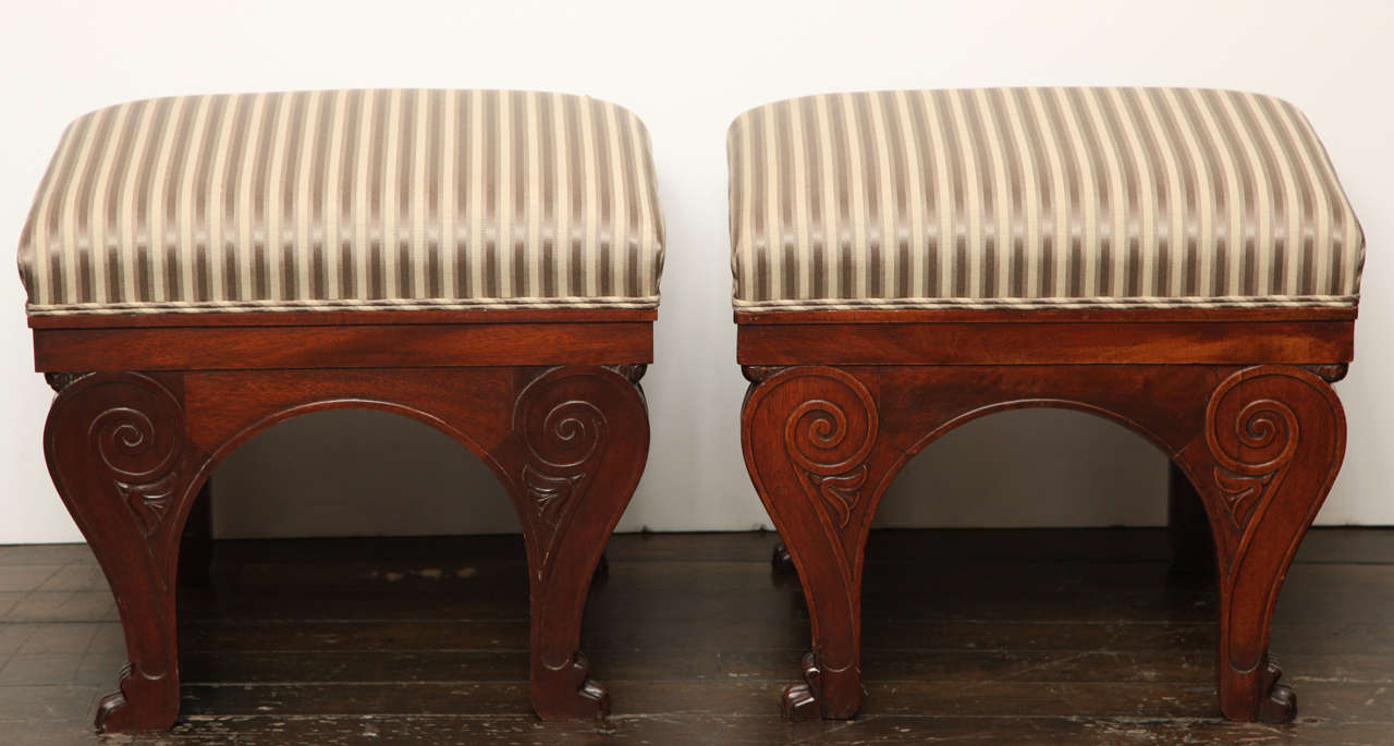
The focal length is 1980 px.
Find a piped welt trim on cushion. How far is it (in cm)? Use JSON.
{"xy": [340, 307], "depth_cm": 154.6}
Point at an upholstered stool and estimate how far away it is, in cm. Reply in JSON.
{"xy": [343, 314], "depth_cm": 154.6}
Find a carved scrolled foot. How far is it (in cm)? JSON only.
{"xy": [138, 705], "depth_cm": 160.1}
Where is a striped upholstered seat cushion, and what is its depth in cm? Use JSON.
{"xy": [349, 203], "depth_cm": 154.7}
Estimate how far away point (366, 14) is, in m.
2.015
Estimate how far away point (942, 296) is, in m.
1.552
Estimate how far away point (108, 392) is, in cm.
156.1
